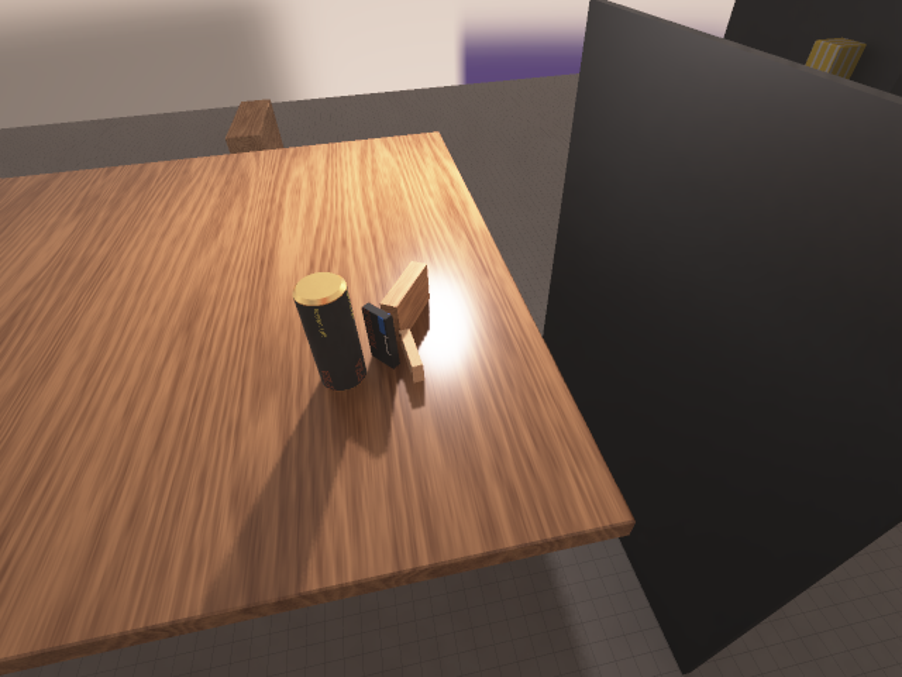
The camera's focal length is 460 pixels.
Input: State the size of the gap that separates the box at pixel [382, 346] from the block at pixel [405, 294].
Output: roughly 0.023 m
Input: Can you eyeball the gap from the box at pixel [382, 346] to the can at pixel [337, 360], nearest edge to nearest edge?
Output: roughly 0.017 m
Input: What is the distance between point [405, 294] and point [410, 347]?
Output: roughly 0.070 m
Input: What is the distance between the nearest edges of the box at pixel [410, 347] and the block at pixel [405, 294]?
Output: roughly 0.006 m
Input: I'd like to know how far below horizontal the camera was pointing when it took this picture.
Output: roughly 43°
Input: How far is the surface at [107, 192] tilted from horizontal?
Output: roughly 0°
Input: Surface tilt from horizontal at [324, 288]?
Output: roughly 1°
